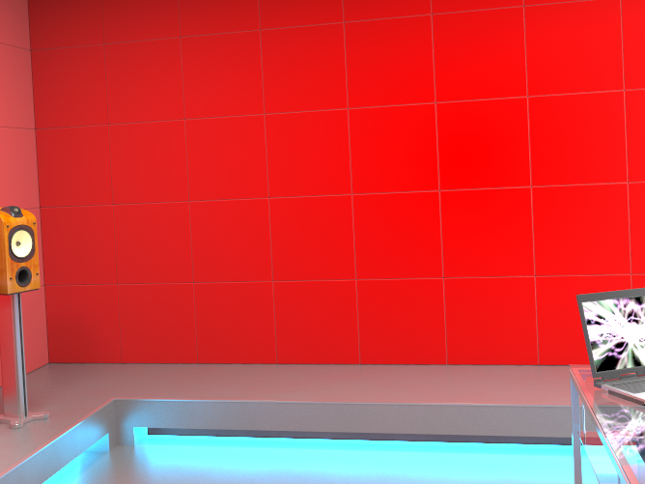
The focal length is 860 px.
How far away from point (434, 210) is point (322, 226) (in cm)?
65

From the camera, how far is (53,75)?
17.2ft

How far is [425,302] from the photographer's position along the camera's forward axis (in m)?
5.01

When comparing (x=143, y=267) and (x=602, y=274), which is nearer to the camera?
(x=602, y=274)

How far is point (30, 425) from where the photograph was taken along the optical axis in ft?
13.4

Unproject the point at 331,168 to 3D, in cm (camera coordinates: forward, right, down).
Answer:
(502, 5, -43)

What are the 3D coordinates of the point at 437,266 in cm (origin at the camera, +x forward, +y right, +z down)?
(498, 66, 14)

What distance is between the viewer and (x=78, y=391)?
469cm

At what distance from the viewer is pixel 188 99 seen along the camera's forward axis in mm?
5118

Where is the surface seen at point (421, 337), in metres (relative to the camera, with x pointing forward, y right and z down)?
(5.03, 0.57, 0.55)

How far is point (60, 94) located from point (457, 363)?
292cm

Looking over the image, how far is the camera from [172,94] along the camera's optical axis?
513 centimetres

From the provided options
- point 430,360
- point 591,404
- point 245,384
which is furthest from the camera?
point 430,360

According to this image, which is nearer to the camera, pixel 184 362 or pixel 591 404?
pixel 591 404

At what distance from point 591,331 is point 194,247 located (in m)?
2.92

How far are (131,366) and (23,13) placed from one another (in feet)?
7.57

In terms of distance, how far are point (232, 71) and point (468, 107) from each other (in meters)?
1.40

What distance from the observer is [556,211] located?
4844 millimetres

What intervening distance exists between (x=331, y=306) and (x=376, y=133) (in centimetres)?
105

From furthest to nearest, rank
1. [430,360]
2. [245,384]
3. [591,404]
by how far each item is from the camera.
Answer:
[430,360] → [245,384] → [591,404]

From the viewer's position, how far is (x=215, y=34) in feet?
16.6

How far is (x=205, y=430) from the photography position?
466cm

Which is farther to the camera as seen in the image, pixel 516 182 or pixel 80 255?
pixel 80 255
